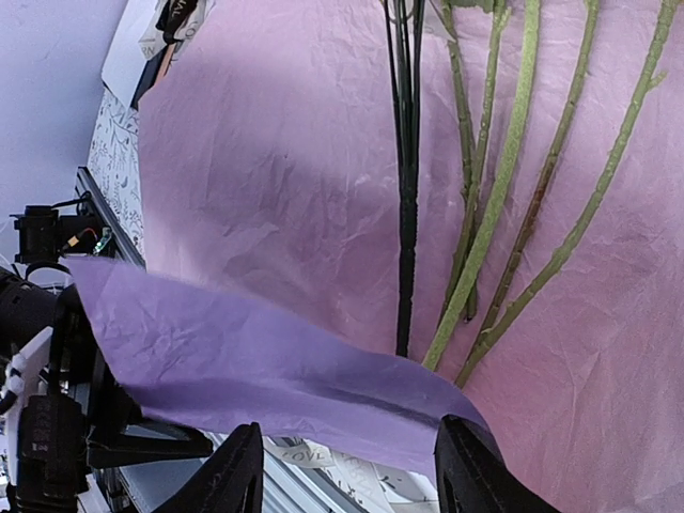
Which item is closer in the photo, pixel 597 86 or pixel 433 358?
pixel 597 86

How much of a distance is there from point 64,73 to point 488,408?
804mm

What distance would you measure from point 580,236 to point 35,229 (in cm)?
60.0

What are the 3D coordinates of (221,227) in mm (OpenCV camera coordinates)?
(-101, -23, 290)

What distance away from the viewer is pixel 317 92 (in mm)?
228

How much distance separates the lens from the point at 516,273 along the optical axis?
162mm

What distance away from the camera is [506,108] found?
16.0 centimetres

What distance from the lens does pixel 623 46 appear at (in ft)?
0.395

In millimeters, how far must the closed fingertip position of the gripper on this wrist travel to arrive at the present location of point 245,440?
30

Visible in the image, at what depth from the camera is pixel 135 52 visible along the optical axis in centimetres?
42.1

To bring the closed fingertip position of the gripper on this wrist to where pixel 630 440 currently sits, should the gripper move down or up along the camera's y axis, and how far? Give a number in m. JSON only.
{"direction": "down", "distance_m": 0.039}

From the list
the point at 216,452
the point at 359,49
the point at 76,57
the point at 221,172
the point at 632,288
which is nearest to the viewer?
the point at 216,452

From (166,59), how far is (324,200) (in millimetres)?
315

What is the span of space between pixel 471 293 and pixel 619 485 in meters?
0.137

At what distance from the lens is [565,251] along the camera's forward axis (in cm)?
14.8

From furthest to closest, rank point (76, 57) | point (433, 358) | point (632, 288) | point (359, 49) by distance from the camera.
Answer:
point (76, 57)
point (359, 49)
point (433, 358)
point (632, 288)

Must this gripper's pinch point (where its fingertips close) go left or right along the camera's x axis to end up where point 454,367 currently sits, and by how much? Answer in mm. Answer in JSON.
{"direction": "right", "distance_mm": 57}

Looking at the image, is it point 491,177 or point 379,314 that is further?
point 379,314

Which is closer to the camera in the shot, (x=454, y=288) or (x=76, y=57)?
(x=454, y=288)

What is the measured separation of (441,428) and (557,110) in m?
0.150

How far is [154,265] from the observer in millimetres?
361

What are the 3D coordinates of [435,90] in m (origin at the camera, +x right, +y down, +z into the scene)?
(0.050, -0.090, 0.181)

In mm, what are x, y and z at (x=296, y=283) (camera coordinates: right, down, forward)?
(-32, 19, 242)

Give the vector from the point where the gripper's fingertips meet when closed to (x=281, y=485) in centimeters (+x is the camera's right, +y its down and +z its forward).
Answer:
(-5.5, 14.5, 17.3)

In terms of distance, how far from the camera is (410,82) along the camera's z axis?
183 millimetres

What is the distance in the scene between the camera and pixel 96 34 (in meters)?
0.495

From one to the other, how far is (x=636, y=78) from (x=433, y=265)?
14.4cm
